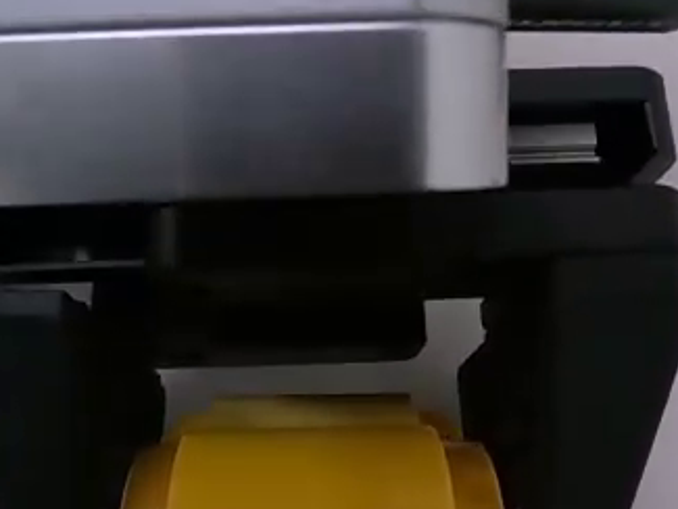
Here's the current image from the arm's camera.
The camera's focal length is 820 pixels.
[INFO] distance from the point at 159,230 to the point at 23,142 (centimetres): 3.2
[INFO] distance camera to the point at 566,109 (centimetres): 11.4
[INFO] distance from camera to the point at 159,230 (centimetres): 10.0
